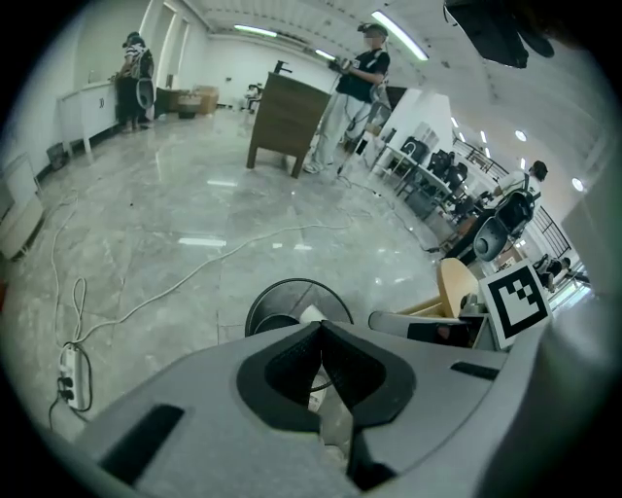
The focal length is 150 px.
Q: Pixel [403, 256] is how far from the camera?
A: 118.4 cm
Q: How do pixel [417, 203] and pixel [233, 307] compare, which is closer to the camera?
A: pixel [233, 307]
Q: Pixel [323, 180]: how much farther than pixel [225, 155]?
A: 40.5 cm
Q: Estimate how far from the lens pixel [279, 278] is.
A: 60.3 cm
Q: So how far away from us is pixel [233, 280] in this picture?
A: 51.2 cm
Q: Let me check the distance from pixel [225, 155] to pixel [279, 278].
A: 128.9 cm
Q: In three-dimensional space, how far apart are pixel [233, 280] and pixel [323, 180]?
A: 135.5 cm
